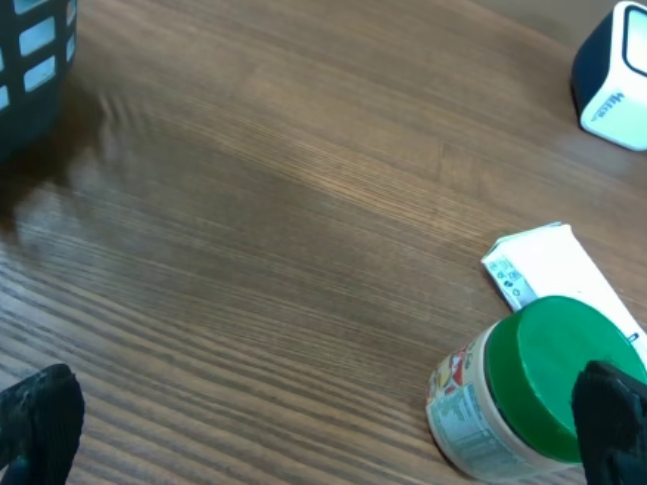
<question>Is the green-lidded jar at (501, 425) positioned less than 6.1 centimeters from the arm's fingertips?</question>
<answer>No</answer>
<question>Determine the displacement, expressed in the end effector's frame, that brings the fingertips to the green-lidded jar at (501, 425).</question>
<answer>7.1 centimeters right / 9.0 centimeters down / 6.9 centimeters forward</answer>
